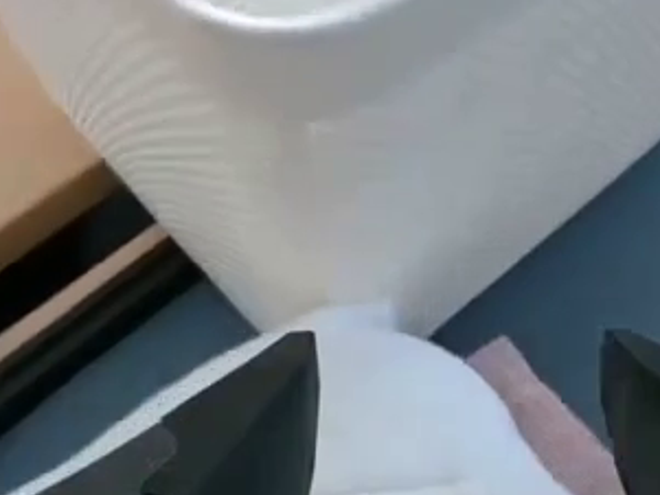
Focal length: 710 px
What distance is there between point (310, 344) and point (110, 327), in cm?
Around 24.3 centimetres, point to point.
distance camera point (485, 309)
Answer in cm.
Estimated at 34.0 centimetres.
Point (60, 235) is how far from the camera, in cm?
Somewhere near 36.4 centimetres.
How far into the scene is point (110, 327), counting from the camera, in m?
About 0.325 metres from the camera.
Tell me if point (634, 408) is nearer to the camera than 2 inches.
No.
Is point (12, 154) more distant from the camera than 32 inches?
No.
